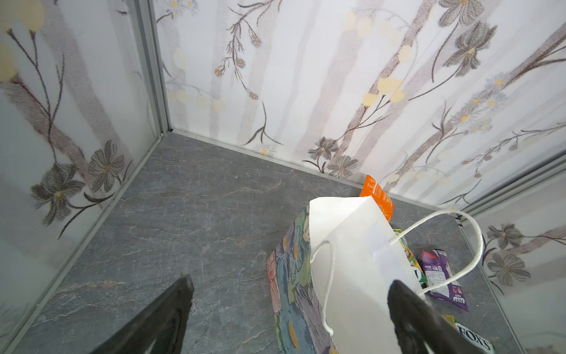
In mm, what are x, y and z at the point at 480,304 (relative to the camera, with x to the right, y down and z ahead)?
(597, 374, 610)

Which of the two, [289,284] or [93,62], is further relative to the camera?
[93,62]

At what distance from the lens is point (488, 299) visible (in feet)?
2.073

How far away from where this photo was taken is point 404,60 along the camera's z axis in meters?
0.454

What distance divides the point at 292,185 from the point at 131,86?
47.3 centimetres

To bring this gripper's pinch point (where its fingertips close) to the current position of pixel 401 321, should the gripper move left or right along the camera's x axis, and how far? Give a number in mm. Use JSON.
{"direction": "right", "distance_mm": 47}

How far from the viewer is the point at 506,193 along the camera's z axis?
670 millimetres

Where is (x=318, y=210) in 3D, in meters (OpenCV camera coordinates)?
(0.045, 0.048, 0.284)

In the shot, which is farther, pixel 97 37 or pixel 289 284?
pixel 97 37

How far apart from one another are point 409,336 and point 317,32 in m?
0.493

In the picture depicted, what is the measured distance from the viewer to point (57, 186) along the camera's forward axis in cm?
34.2

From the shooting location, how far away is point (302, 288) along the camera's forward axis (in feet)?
0.765

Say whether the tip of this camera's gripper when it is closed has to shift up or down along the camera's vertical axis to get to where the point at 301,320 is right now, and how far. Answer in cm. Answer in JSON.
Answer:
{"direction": "down", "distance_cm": 11.8}

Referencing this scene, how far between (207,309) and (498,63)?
2.552ft

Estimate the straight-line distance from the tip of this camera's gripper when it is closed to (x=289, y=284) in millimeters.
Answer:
216

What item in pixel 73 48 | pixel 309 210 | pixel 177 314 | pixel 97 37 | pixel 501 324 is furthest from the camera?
pixel 501 324

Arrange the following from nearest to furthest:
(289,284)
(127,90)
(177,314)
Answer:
(177,314)
(289,284)
(127,90)

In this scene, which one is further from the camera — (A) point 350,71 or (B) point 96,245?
(A) point 350,71

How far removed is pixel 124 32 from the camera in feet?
1.310

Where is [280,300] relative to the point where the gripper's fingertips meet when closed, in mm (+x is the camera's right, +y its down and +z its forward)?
(-13, 154, 248)

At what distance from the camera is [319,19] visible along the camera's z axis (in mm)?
409

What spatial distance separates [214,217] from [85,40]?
37.7 cm

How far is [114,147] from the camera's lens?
1.494 ft

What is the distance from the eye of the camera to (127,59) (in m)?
0.427

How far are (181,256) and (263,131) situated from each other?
0.380 metres

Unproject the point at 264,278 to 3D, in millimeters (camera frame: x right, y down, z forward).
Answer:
(-50, 213, 437)

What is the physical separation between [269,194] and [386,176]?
438mm
